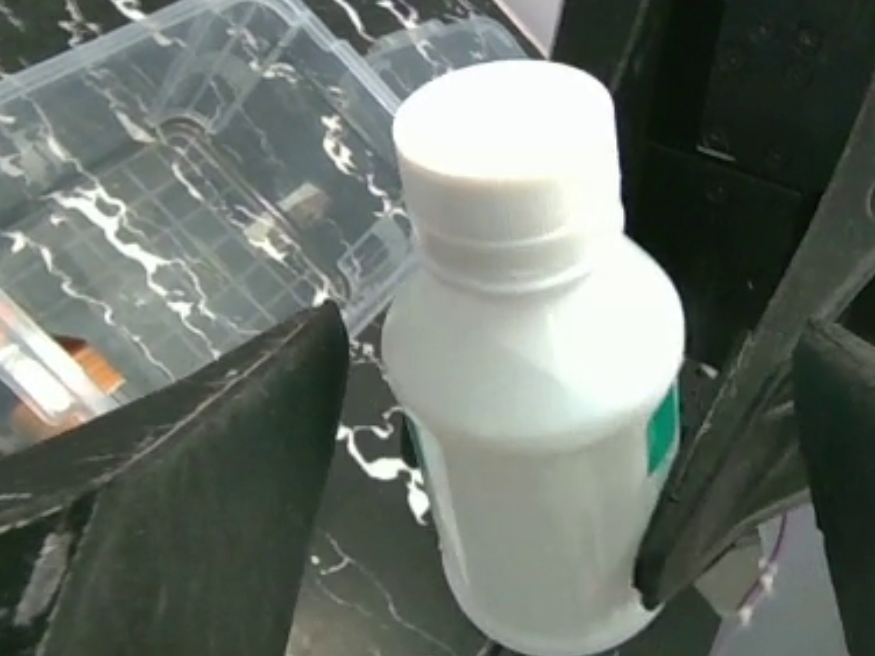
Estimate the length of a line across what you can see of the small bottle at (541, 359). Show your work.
Actual size: about 4.2 cm
Endpoints: (382, 359), (680, 359)
Size in pixels = 680 - 382 = 298 px
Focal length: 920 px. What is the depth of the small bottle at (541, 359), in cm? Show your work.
Distance from the camera = focal length * actual size / size in pixels = 920 * 4.2 / 298 = 13.0 cm
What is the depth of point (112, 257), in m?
0.461
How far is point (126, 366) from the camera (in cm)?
44.0
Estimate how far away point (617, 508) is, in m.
0.136
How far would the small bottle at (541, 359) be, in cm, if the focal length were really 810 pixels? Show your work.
Distance from the camera = focal length * actual size / size in pixels = 810 * 4.2 / 298 = 11.4 cm
